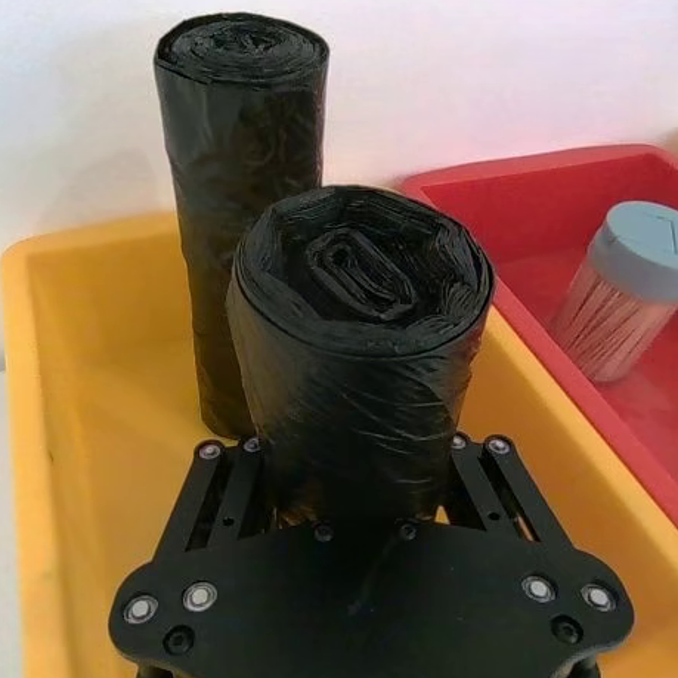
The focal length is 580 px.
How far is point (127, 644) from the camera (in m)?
0.095
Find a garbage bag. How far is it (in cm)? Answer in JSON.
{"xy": [356, 451], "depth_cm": 11.0}
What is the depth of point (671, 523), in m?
0.184
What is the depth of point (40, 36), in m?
0.204
